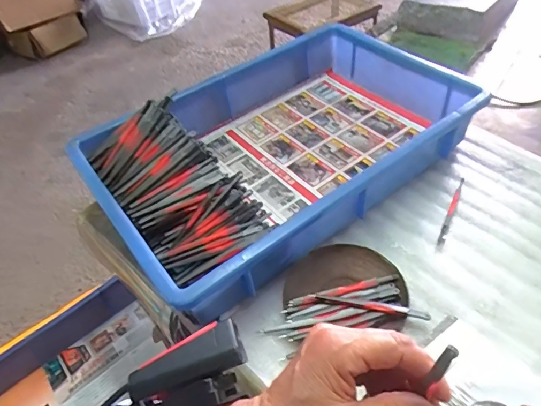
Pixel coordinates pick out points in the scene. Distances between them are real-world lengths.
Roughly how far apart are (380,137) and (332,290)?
0.823ft

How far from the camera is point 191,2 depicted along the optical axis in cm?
216.6

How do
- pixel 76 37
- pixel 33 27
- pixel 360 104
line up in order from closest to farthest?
pixel 360 104, pixel 33 27, pixel 76 37

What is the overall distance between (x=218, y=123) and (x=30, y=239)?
0.89 metres

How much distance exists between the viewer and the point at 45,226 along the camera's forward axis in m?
1.22

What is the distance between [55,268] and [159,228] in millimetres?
877

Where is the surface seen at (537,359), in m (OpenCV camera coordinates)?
(0.229, 0.134, 0.341)

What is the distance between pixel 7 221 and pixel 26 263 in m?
0.29

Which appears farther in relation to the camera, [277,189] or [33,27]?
[33,27]

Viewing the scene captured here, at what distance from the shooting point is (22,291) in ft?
3.79

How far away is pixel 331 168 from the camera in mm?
525

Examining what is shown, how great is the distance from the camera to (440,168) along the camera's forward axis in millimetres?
501

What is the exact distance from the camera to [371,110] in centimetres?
60.1

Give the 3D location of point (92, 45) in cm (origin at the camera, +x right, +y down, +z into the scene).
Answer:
(-75.5, -67.2, 183.1)

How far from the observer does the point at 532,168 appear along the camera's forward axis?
49.0 cm

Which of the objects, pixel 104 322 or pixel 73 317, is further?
pixel 104 322

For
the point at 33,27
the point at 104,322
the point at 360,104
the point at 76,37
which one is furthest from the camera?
the point at 76,37

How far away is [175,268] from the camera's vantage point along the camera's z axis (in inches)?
16.16

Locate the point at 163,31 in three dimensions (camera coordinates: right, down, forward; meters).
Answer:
(-0.526, -0.847, 2.097)

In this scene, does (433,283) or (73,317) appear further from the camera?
(73,317)

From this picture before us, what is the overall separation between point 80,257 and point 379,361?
108.6 cm

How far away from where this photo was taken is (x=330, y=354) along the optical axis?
0.773 ft

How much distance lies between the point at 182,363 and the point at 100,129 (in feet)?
1.13
